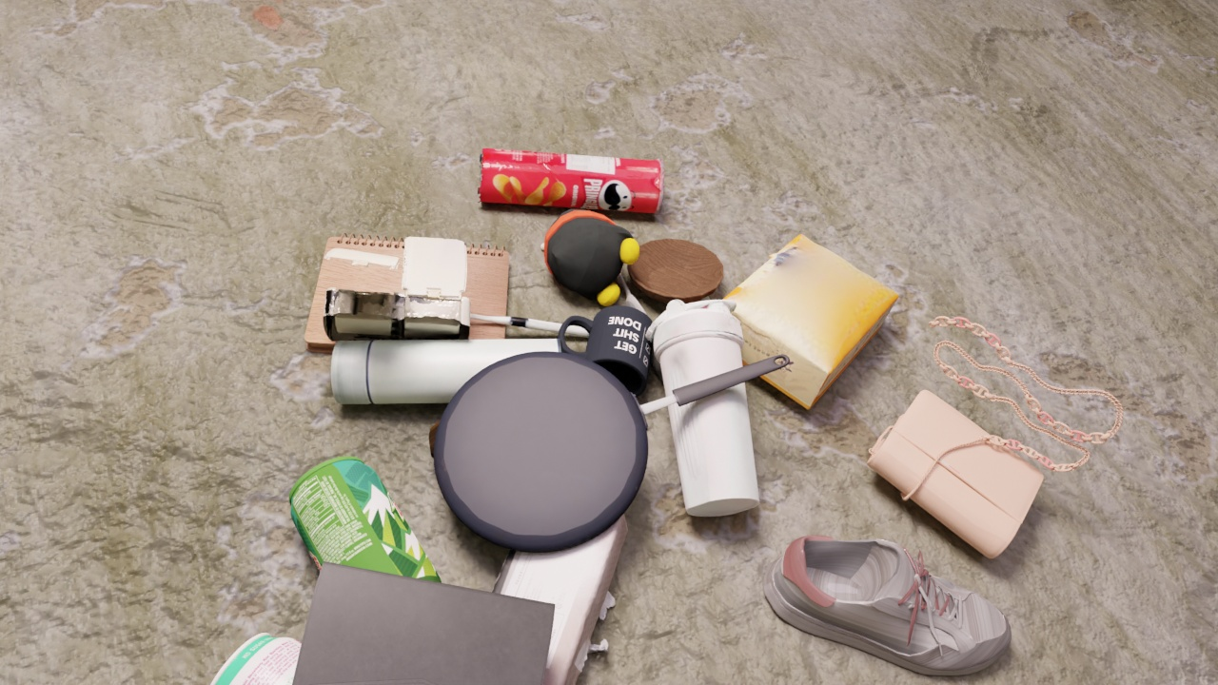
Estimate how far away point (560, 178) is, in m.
1.08
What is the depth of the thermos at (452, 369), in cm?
89.1
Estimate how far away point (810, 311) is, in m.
0.97
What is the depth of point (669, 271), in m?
1.04
